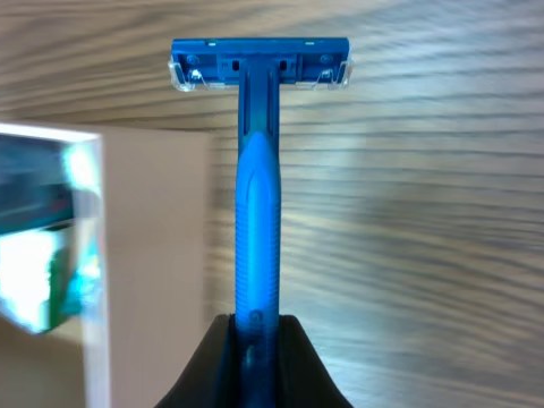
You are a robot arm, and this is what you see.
<question>Distance of the spot at pixel (x=406, y=304) from the lens? Answer in centimetres. Return JSON.</question>
<answer>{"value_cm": 22}</answer>
<question>How far is the spot at pixel (x=159, y=309) from where the picture was taken? Answer in centimetres. Return JSON.</question>
<answer>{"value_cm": 19}</answer>
<question>Need the closer of the spot at pixel (x=326, y=338) and the spot at pixel (x=144, y=292) to the camera. Return JSON.</question>
<answer>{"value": "spot at pixel (x=144, y=292)"}</answer>
<question>The spot at pixel (x=116, y=358) is how far from the camera? Answer in centimetres. Return JSON.</question>
<answer>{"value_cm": 16}</answer>
<question>how far is the spot at pixel (x=406, y=304) from the spot at pixel (x=116, y=358) in real life
Answer in centimetres. Return JSON.</question>
<answer>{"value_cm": 16}</answer>
<question>What's the depth of the spot at pixel (x=489, y=359) in this frame? Answer in centimetres. Return JSON.</question>
<answer>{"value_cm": 21}</answer>
<question>dist the spot at pixel (x=144, y=292) to the spot at pixel (x=141, y=350)? Answer in centimetres. Return JSON.</question>
<answer>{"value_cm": 3}</answer>
<question>How much distance separates the camera from the spot at pixel (x=141, y=350)? Answer in centimetres. Return JSON.</question>
<answer>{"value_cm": 18}</answer>
